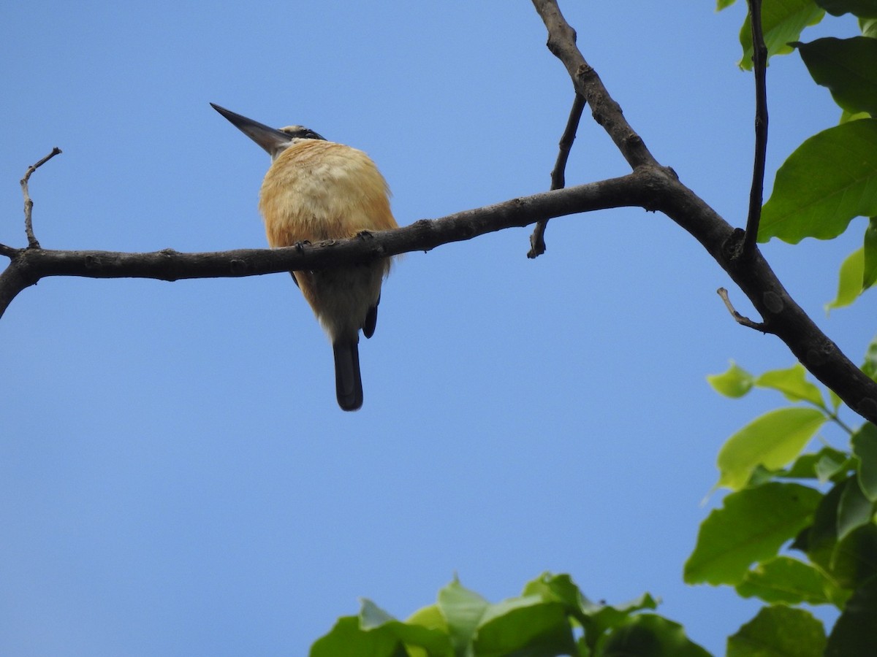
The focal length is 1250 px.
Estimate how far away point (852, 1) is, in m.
0.46
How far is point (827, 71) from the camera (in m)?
0.47
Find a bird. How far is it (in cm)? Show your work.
Location: (326, 213)
Edges: (294, 126), (360, 404)
Span in pixels = √((360 - 294)² + (404 - 126)²) = 286 px
True span ≈ 19.5 cm
Distance = focal length · true span / span in pixels = 1250 · 19.5 / 286 = 85.2 cm
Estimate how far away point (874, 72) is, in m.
0.47
